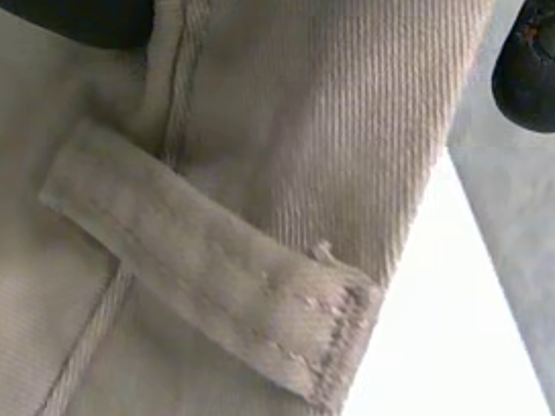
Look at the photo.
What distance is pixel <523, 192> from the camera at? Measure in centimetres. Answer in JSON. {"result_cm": 65.2}
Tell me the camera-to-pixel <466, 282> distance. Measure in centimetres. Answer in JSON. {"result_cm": 60.6}
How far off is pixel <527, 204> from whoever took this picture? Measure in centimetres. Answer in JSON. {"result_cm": 65.0}
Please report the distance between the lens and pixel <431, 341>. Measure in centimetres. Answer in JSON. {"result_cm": 52.9}
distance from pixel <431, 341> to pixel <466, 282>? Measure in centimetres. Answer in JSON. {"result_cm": 9.3}
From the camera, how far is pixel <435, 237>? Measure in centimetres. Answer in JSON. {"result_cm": 59.3}
